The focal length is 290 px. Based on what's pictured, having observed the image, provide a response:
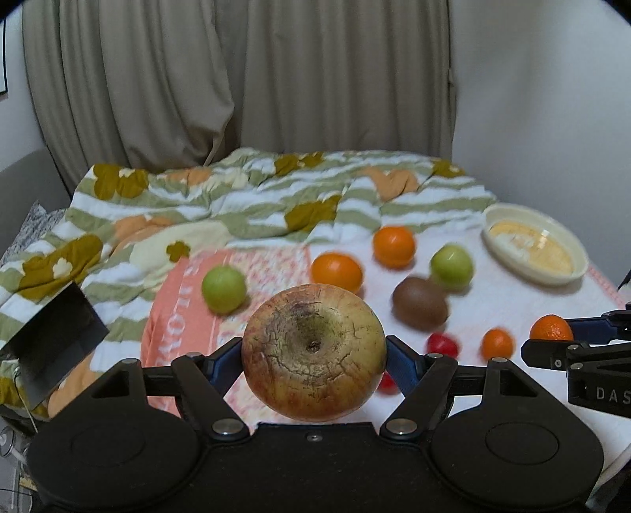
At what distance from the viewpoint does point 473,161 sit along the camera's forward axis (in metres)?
1.191

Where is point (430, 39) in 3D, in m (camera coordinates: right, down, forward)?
(0.573, -1.177, 1.039)

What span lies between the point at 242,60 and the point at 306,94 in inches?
13.98

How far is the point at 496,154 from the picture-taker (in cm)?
101.7

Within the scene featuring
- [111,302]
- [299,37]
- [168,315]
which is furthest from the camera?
[299,37]

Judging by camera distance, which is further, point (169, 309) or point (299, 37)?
point (299, 37)

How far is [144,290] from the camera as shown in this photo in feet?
2.103

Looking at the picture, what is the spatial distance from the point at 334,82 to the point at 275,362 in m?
1.430

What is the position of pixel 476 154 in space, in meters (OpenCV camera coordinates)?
(0.753, -0.566, 1.153)

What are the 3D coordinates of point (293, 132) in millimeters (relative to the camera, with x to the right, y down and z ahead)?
(-110, -710, 1351)

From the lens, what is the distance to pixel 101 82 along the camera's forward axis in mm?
873

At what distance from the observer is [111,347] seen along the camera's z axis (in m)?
0.502

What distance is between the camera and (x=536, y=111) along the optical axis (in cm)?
71.6

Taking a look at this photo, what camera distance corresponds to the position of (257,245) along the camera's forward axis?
73.9 centimetres

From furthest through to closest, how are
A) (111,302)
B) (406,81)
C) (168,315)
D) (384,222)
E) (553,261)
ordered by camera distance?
(406,81) → (384,222) → (111,302) → (553,261) → (168,315)

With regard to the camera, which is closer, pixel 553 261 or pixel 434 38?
pixel 553 261

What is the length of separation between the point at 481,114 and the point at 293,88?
2.880 ft

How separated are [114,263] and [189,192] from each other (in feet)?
1.262

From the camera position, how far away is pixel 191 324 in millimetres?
303

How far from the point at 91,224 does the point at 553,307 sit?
122.4 cm

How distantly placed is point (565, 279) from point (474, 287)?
0.141 m

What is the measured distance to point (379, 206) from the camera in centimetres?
86.8

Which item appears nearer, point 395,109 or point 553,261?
point 553,261
